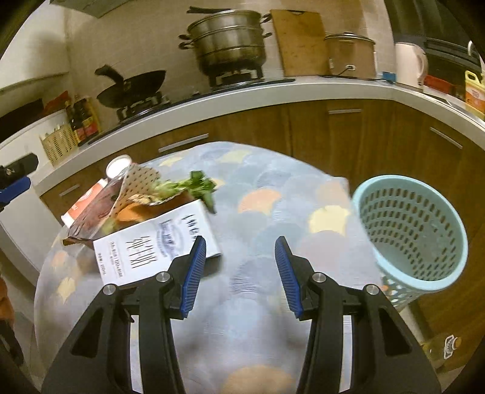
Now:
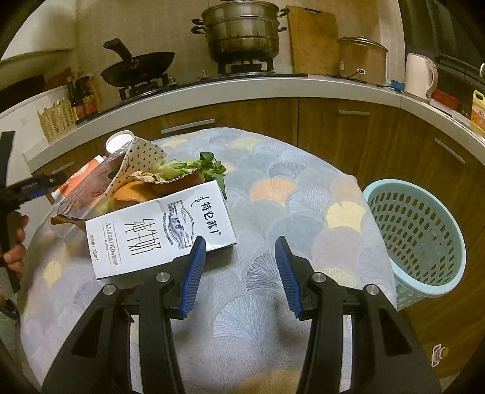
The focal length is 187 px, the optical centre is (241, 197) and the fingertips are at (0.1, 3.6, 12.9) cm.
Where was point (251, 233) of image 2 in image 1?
[237, 243]
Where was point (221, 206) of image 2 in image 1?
[205, 222]
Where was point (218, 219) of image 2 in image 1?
[203, 233]
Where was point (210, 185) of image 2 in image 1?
[195, 204]
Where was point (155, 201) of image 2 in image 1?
[150, 221]
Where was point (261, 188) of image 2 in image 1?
[248, 199]
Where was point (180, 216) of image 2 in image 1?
[171, 233]
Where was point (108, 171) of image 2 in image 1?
[110, 195]
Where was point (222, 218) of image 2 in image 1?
[207, 232]
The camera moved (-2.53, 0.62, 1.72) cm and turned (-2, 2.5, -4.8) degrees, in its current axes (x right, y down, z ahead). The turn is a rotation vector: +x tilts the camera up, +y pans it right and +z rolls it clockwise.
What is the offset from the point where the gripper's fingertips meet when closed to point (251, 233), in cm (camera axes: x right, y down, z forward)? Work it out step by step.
In image 1: (237, 243)
Lens distortion: small
Corrected for the turn = (237, 243) rotated by (2, -2.5, 4.8) degrees = (225, 235)
Disparity in x = 225 − 251 = -26 px
Pixels from centre = 225 − 241 = -16 px
Depth = (focal length × move right − pixels from centre × move ahead) / disparity = (187 × (-2.53) − (-16) × 1.72) / (-26) = (-473.11 − (-27.52)) / (-26) = -445.59 / (-26) = 17.1 cm
Right of the camera = (x − centre x) × depth / focal length = (251 − 241) × 17.1 / 187 = 0.9 cm
Down from the camera = (y − centre y) × depth / focal length = (233 − 197) × 17.1 / 187 = 3.3 cm
Offset = (right, down, depth) − fingertips = (0.9, 3.3, 17.1) − (0.1, 3.6, 12.9) = (0.8, -0.3, 4.2) cm
Is that point where the fingertips would close? no
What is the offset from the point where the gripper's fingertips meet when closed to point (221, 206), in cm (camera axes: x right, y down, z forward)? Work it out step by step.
In image 1: (205, 222)
Lens distortion: small
Corrected for the turn = (205, 222) rotated by (2, -2.5, 4.8) degrees = (195, 212)
Disparity in x = 195 − 221 = -26 px
Pixels from centre = 195 − 241 = -46 px
Depth = (focal length × move right − pixels from centre × move ahead) / disparity = (187 × (-2.53) − (-46) × 1.72) / (-26) = (-473.11 − (-79.12)) / (-26) = -393.99 / (-26) = 15.2 cm
Right of the camera = (x − centre x) × depth / focal length = (221 − 241) × 15.2 / 187 = -1.6 cm
Down from the camera = (y − centre y) × depth / focal length = (206 − 197) × 15.2 / 187 = 0.7 cm
Offset = (right, down, depth) − fingertips = (-1.6, 0.7, 15.2) − (0.1, 3.6, 12.9) = (-1.7, -2.9, 2.3) cm
Is that point where the fingertips would close? no
